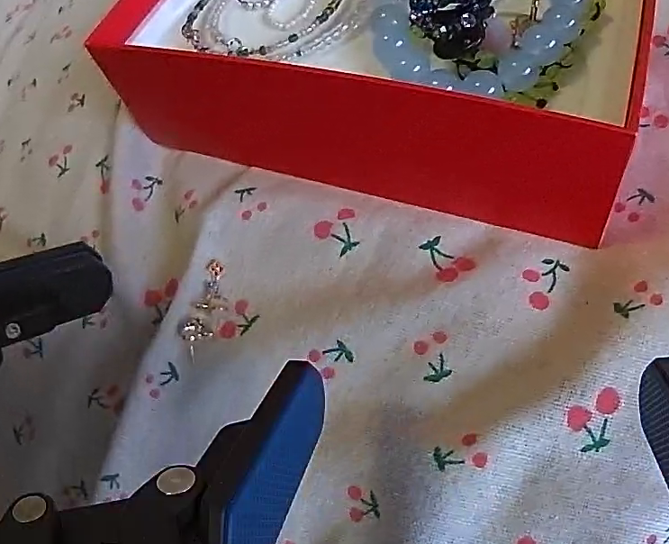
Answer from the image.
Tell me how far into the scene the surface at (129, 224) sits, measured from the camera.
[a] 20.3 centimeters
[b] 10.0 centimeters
a
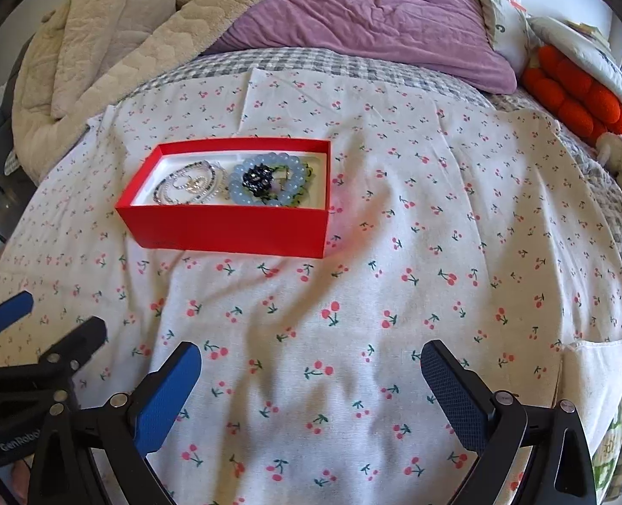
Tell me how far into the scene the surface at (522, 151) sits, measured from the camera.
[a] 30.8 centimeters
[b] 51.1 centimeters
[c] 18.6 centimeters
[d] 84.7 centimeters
a
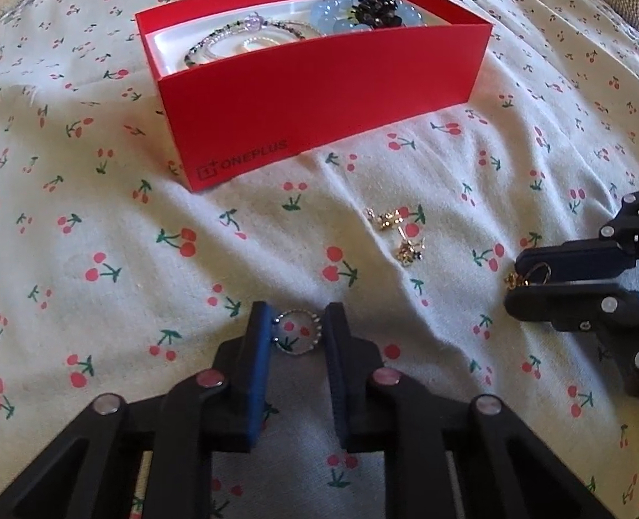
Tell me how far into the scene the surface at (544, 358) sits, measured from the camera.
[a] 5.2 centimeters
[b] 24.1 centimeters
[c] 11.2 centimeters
c
